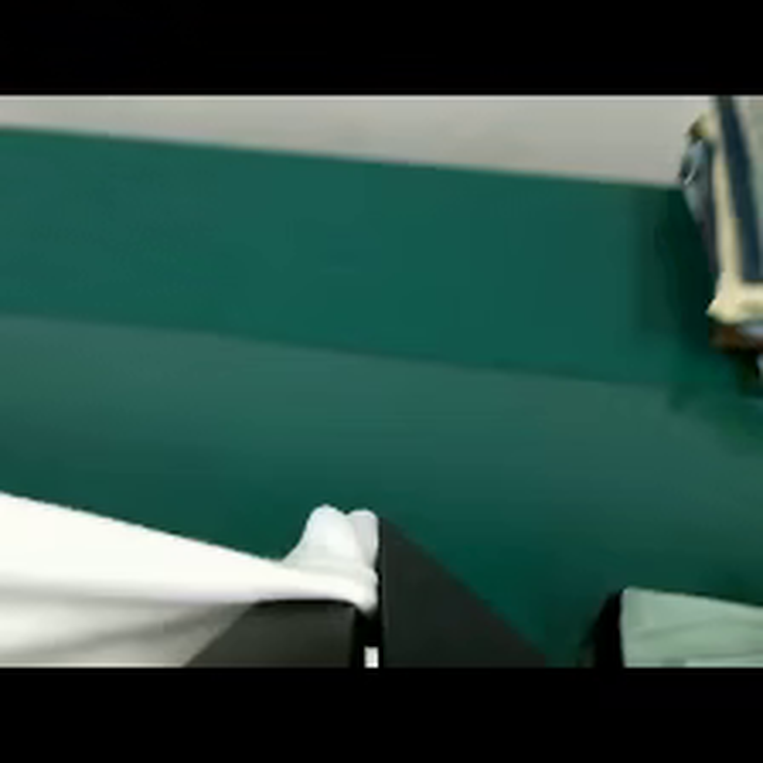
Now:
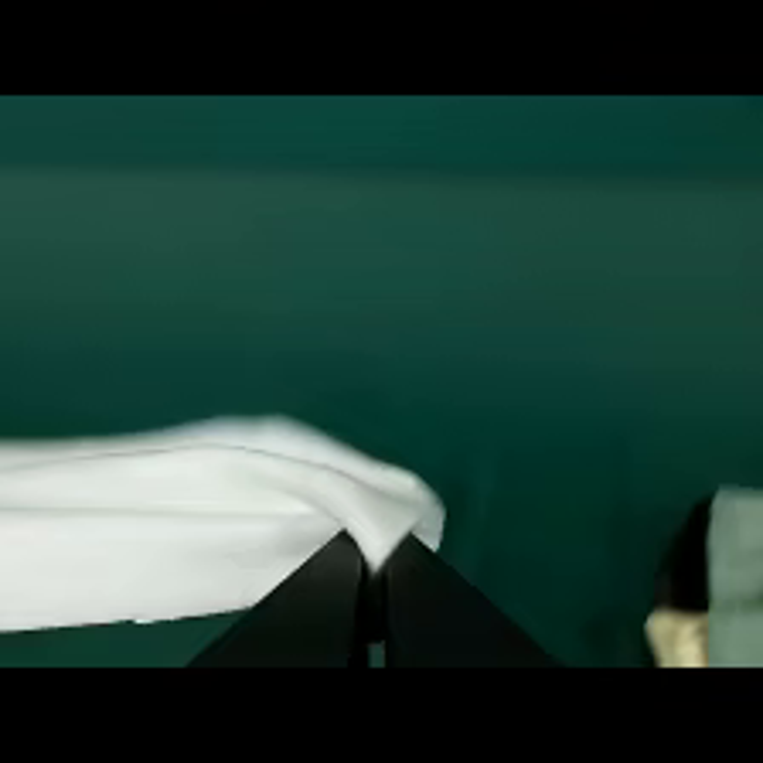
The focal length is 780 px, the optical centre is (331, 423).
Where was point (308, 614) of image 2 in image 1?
on the gripper
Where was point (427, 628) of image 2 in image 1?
on the gripper
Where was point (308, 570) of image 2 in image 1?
on the gripper
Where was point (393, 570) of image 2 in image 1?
on the gripper
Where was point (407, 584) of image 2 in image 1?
on the gripper
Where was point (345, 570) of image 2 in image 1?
on the gripper
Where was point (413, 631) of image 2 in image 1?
on the gripper
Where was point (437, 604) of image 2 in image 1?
on the gripper
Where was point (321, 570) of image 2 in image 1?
on the gripper
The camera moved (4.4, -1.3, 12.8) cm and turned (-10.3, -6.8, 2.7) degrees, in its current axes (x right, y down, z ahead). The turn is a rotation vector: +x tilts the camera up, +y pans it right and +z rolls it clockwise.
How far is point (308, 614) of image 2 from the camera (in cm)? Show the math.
In image 1: it moves with the camera, so can't triangulate
Depth by eye ≈ 11.8 cm
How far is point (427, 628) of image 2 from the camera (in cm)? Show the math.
In image 1: it moves with the camera, so can't triangulate
Depth by eye ≈ 11.4 cm
